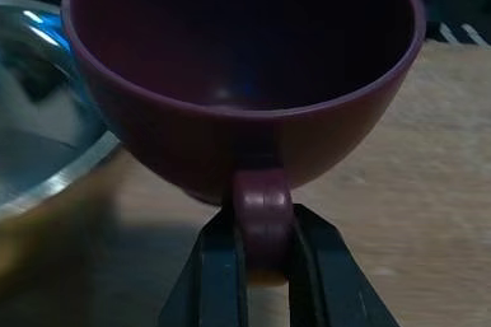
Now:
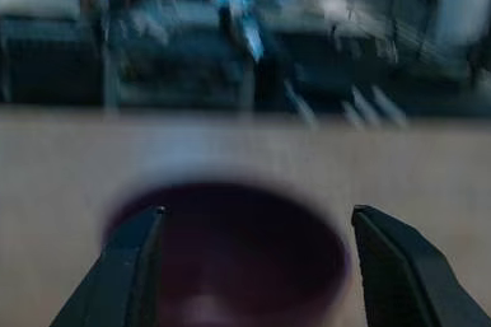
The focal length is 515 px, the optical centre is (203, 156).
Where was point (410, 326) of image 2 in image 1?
on the gripper
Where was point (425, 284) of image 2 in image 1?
on the gripper
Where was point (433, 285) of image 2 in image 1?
on the gripper
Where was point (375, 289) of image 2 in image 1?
on the gripper
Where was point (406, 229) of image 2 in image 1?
on the gripper
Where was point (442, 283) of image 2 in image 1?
on the gripper
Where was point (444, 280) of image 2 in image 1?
on the gripper
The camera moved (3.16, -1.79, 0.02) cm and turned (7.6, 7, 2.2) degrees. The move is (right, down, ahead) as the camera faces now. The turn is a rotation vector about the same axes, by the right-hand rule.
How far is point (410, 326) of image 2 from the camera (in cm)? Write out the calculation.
Match in image 1: it moves with the camera, so can't triangulate
Depth ~ 7.8 cm
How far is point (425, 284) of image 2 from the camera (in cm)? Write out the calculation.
Match in image 1: it moves with the camera, so can't triangulate
Depth ~ 7.2 cm
